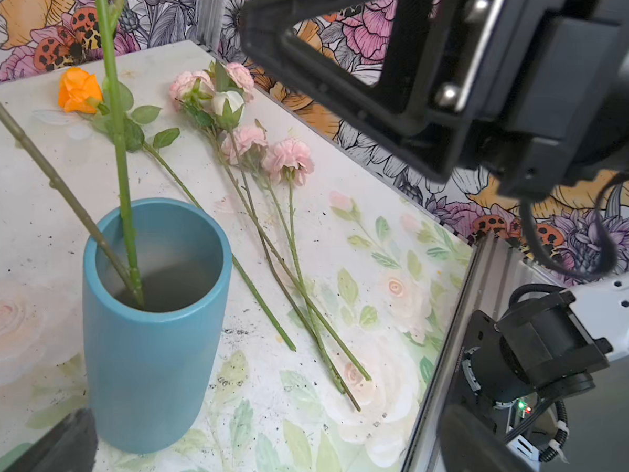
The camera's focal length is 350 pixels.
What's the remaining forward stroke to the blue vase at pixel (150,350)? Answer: 65mm
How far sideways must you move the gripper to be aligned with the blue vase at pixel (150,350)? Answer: 58mm left
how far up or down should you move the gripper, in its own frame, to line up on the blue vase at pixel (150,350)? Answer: 37mm down
